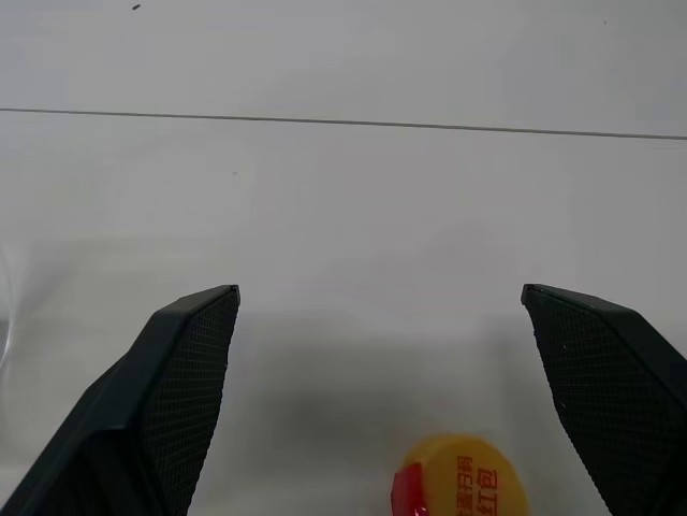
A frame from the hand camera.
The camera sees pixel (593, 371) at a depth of seventy-five millimetres.
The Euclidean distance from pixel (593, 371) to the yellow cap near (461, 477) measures forty-three millimetres.
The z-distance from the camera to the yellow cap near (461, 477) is ninety-eight millimetres.
